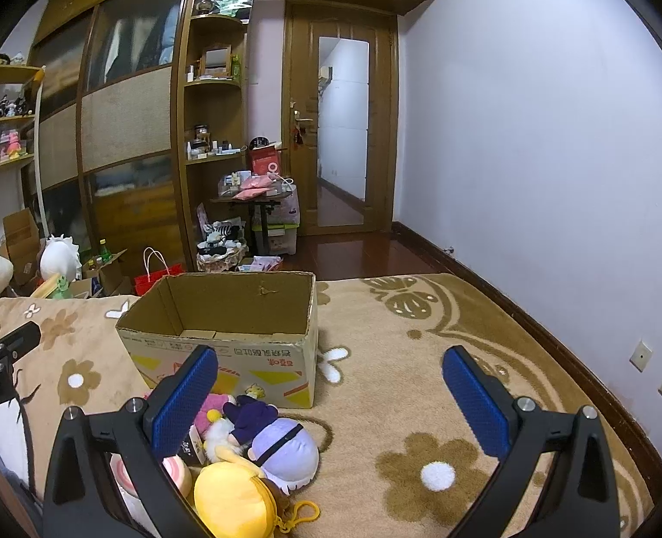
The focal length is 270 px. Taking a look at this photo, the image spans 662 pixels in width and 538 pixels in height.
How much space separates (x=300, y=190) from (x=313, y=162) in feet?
0.761

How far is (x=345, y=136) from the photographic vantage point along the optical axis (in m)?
1.917

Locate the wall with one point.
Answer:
(548, 156)

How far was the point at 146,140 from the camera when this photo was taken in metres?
1.038

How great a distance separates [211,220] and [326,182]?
96.9cm

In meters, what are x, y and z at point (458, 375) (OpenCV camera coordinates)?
(0.047, 0.040, 0.086)

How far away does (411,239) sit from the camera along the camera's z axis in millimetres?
2044

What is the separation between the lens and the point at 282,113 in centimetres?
167.3

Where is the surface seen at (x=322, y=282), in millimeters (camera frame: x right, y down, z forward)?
(-18, 28, 557)

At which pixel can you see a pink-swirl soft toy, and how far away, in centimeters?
(176, 472), 15.9 centimeters

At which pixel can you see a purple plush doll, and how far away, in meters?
[284, 446], 0.196 meters

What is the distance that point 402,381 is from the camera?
0.317 meters

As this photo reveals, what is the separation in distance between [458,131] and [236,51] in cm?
141.6

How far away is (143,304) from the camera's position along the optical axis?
1.005ft

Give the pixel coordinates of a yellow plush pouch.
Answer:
(232,503)

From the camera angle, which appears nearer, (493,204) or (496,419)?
(496,419)

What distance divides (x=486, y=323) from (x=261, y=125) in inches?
73.08

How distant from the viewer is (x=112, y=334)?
1.249 feet

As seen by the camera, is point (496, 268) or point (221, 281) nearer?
point (221, 281)

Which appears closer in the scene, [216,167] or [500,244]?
[500,244]

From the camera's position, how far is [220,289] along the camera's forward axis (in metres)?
0.375
